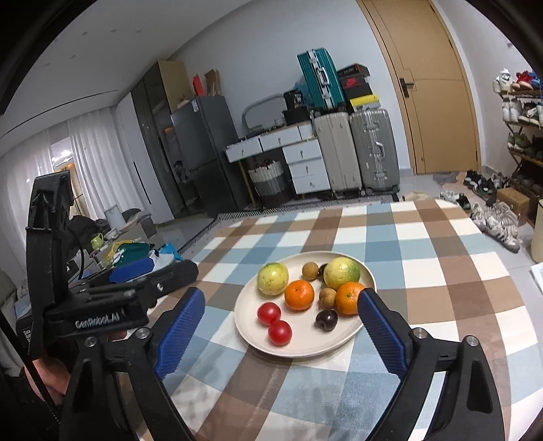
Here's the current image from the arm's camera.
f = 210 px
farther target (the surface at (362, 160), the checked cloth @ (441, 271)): The surface at (362, 160)
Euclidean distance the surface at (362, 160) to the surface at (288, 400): 178.4 cm
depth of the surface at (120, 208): 271.5 cm
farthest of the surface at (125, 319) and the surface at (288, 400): The surface at (288, 400)
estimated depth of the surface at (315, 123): 158.5 cm
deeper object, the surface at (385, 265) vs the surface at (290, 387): The surface at (385, 265)
